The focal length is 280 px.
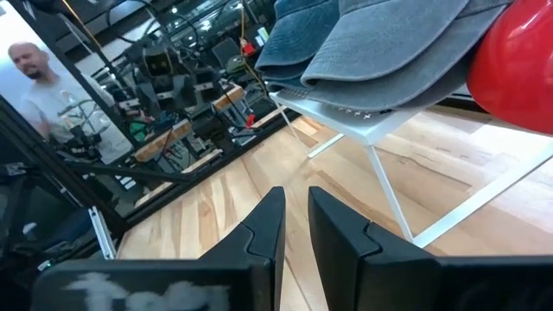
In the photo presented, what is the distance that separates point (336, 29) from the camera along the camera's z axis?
9.95 inches

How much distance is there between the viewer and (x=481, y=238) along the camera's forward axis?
0.268m

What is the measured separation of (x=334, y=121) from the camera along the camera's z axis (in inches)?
10.92

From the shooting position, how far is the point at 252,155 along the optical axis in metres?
0.751

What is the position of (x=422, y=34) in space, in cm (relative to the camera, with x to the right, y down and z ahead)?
(10.4, -8.5, 19.8)

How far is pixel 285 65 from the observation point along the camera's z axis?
0.378 metres

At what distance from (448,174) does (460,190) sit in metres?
0.034

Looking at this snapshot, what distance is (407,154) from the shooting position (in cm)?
43.0

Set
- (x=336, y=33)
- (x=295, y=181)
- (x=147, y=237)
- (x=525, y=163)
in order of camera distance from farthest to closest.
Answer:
(x=147, y=237), (x=295, y=181), (x=525, y=163), (x=336, y=33)

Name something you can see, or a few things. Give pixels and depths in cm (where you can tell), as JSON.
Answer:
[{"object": "person", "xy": [35, 78]}, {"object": "grey cap", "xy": [406, 43], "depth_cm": 20.1}]

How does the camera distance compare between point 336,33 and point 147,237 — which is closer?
point 336,33

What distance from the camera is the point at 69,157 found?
27.02 inches

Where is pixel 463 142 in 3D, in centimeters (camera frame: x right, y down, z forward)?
(26.1, -1.7, 38.9)

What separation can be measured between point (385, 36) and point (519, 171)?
9.23 inches

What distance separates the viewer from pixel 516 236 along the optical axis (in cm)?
25.4

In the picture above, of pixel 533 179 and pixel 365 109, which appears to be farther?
pixel 533 179

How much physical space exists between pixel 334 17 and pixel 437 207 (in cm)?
25.5

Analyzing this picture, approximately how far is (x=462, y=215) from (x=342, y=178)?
0.192 meters
